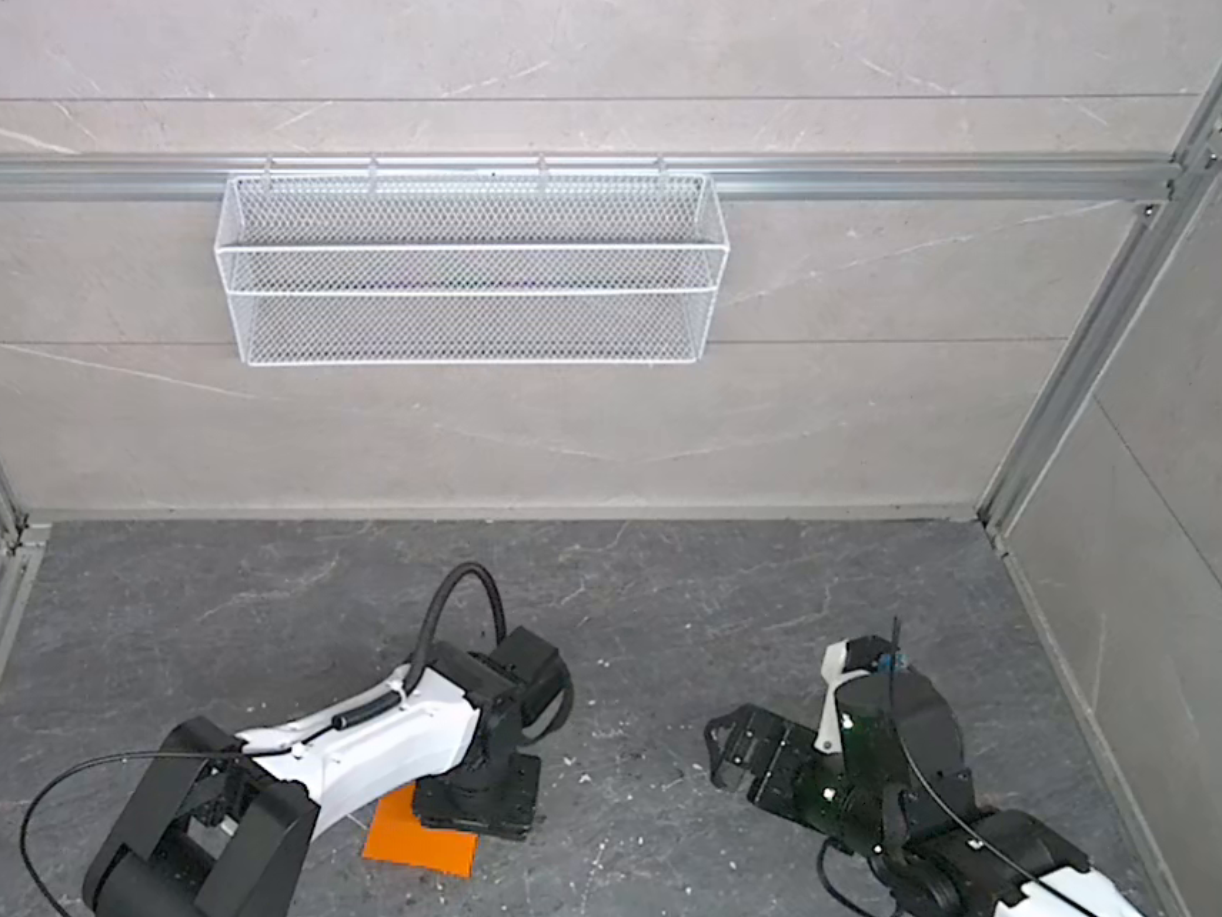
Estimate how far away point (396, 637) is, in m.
1.121
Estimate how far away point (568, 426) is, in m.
1.177
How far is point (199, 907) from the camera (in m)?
0.526
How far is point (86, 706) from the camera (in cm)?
106.3
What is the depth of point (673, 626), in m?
1.136
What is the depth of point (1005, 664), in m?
1.107
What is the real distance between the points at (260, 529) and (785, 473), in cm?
62.7
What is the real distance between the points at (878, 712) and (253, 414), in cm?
76.8
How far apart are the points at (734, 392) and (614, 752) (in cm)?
42.5
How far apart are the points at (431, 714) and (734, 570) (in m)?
0.637
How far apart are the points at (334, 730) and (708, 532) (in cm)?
75.2
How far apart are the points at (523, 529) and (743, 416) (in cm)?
27.9
